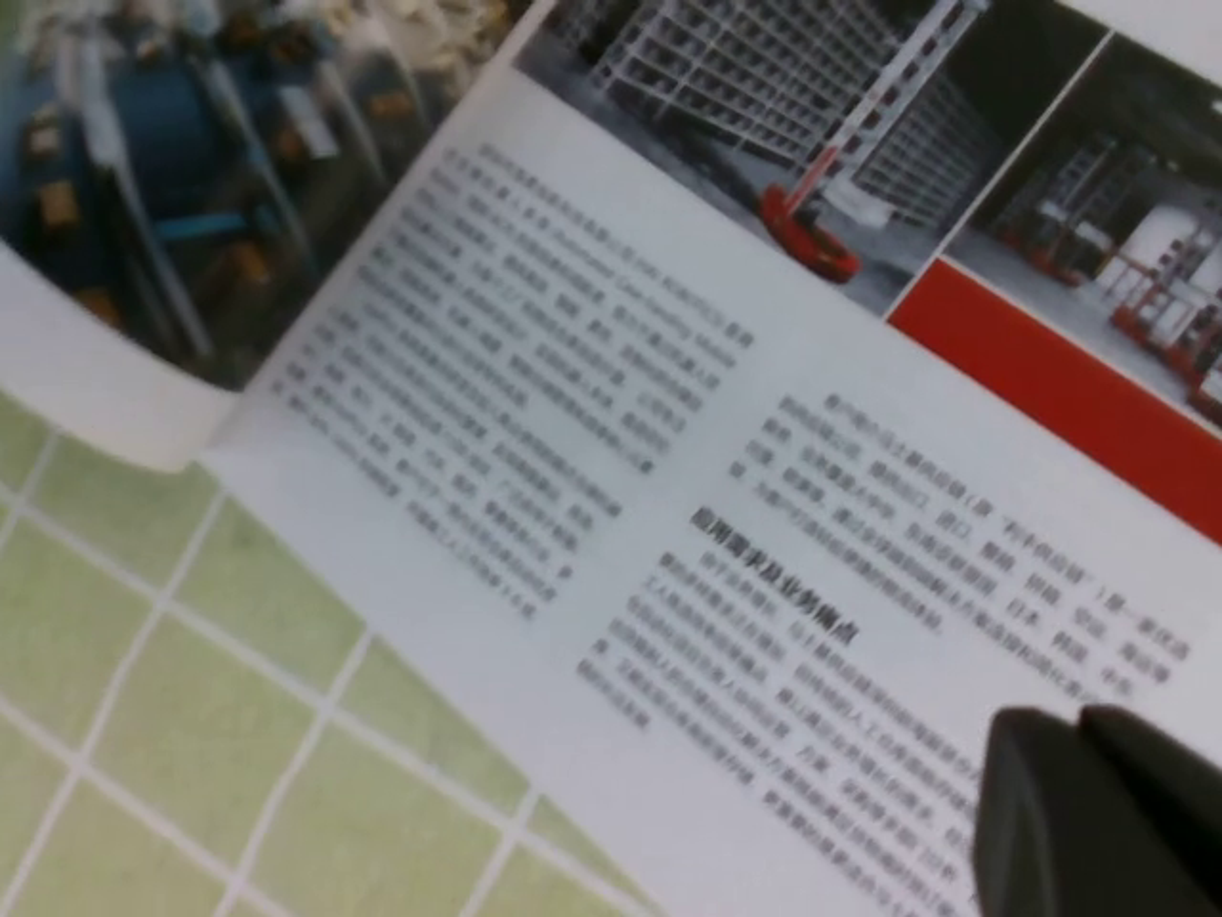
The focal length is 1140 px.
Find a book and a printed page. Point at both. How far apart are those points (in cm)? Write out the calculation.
Book: at (736, 402), depth ≈ 22.3 cm
Printed page: at (600, 434), depth ≈ 22.9 cm
Offset across the image ≈ 2.7 cm
Depth offset = 22.9 − 22.3 = 0.6 cm
Straight-line distance = √(offset across the image² + depth offset²) = √(2.7² + 0.6²) = 2.8 cm
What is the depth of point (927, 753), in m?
0.201
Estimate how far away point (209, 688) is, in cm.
24.5
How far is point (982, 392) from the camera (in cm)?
21.1
